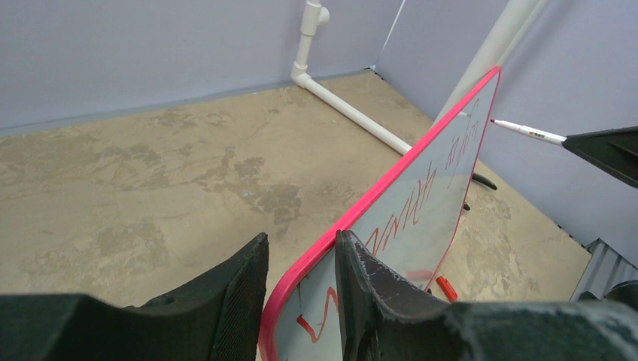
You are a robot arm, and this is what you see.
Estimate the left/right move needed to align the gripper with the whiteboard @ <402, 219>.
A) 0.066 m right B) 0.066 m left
A

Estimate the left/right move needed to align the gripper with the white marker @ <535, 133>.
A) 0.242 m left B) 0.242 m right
B

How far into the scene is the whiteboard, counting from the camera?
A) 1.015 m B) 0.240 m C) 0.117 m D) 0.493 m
B

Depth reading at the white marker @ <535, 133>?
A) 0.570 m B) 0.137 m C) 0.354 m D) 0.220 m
C

